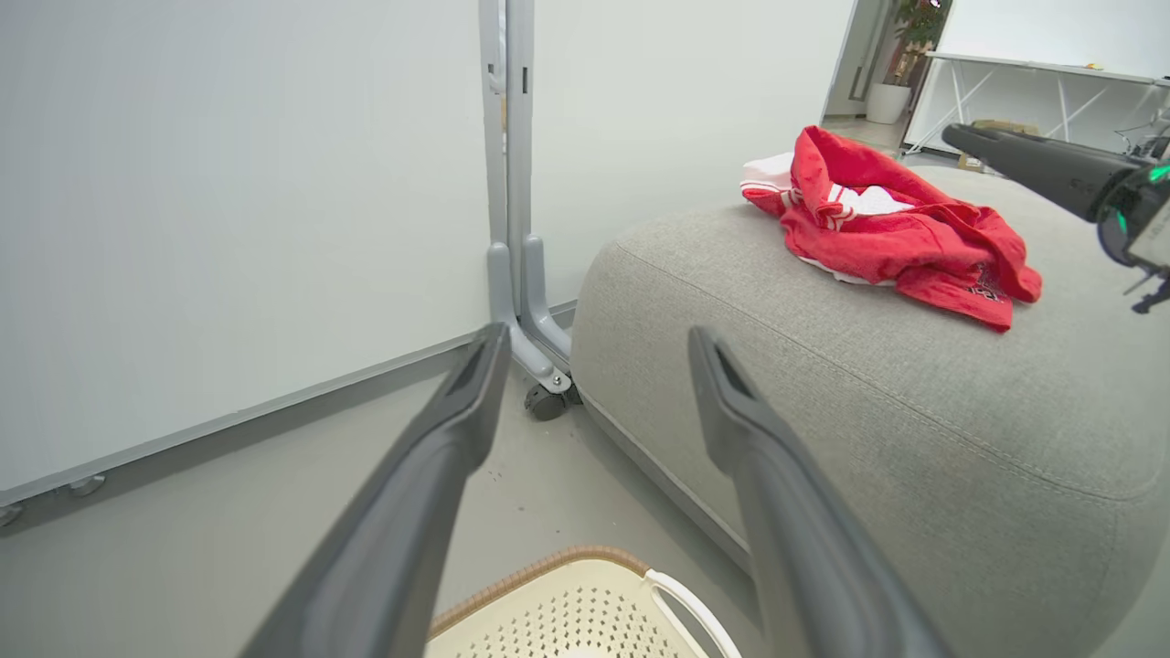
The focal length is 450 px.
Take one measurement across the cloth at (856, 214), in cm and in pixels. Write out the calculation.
Actual size ≈ 33.2 cm
Endpoints: (751, 162), (1032, 302)
Size in the image = √((1032 − 751)² + (302 − 162)²) = 314 px
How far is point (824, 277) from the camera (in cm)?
44.5
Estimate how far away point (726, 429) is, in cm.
9.4
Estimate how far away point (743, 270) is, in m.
0.475
